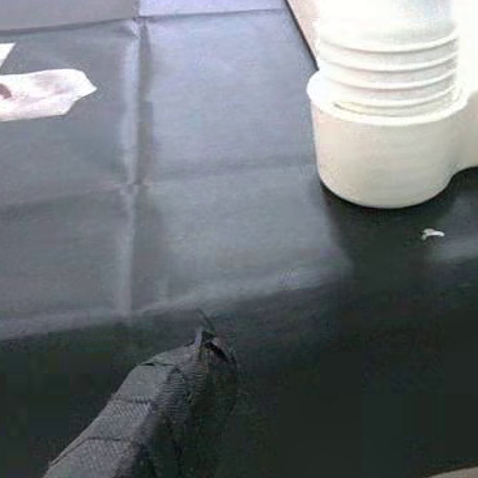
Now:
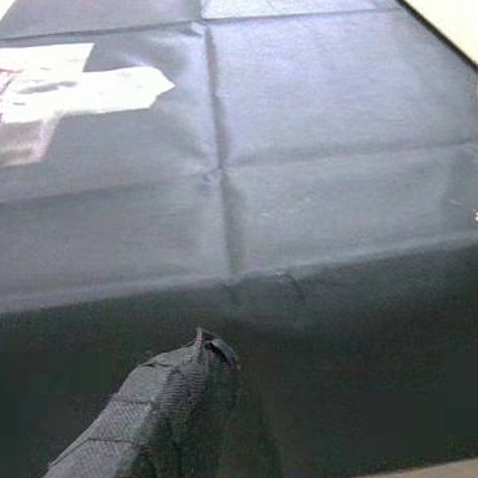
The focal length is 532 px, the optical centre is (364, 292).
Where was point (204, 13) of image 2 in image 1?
[141, 10]
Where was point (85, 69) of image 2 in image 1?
[0, 72]
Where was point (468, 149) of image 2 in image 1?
hidden
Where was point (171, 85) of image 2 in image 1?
[94, 89]
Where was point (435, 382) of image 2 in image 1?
[380, 418]
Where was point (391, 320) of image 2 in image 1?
[324, 354]
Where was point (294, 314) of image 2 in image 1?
hidden
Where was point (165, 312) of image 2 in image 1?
[56, 355]
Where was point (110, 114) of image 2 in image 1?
[21, 122]
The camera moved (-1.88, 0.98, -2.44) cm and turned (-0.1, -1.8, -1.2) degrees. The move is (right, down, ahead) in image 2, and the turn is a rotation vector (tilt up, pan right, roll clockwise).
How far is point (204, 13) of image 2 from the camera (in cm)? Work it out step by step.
Same point in image 1: (141, 10)
Lens distortion: small
Corrected for the turn = (141, 10) rotated by (0.1, 1.8, 1.2) degrees = (166, 8)
Shift in x = 166 - 204 = -38 px
Pixels from centre = 166 - 364 = -198 px
Depth = (focal length * move right - pixels from centre * move ahead) / shift = (532 * (-1.88) - (-198) * (-2.44)) / (-38) = (-1000.16 - 483.12) / (-38) = -1483.28 / (-38) = 39.0 cm
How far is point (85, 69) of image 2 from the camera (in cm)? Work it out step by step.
Same point in image 1: (0, 72)
Lens distortion: small
Corrected for the turn = (0, 72) rotated by (0.1, 1.8, 1.2) degrees = (28, 68)
Shift in x = 28 - 85 = -57 px
Pixels from centre = 28 - 364 = -336 px
Depth = (focal length * move right - pixels from centre * move ahead) / shift = (532 * (-1.88) - (-336) * (-2.44)) / (-57) = (-1000.16 - 819.84) / (-57) = -1820 / (-57) = 31.9 cm
